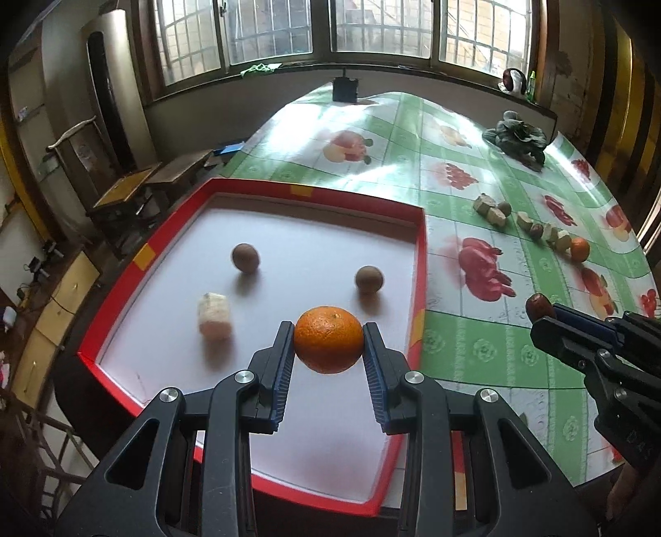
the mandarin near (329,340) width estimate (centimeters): 3
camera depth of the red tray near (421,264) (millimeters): 207
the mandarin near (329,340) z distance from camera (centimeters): 10
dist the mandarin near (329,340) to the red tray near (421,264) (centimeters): 13
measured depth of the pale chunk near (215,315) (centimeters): 16
